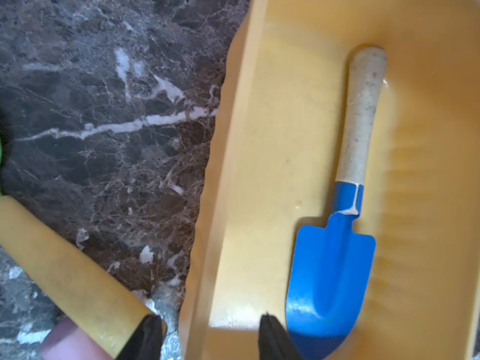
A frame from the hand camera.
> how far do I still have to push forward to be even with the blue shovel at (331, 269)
2.8 inches.
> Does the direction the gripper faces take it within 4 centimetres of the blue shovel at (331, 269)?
No.
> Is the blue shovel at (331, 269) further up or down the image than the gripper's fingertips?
Up.
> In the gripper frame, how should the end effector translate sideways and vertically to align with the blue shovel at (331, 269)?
Right: 3.3 inches, down: 1.6 inches.
